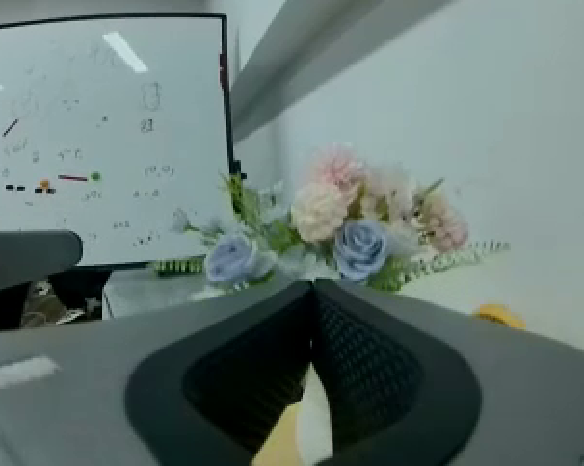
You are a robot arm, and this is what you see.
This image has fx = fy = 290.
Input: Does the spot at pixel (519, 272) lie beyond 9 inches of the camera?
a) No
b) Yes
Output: b
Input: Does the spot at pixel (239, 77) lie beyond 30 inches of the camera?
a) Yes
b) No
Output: a
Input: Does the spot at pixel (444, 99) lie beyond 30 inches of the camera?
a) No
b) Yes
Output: a
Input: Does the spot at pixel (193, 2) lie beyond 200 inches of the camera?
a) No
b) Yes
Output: a
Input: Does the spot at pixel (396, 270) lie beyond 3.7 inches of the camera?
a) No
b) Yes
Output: b
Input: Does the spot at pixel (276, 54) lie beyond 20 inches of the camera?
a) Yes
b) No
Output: a
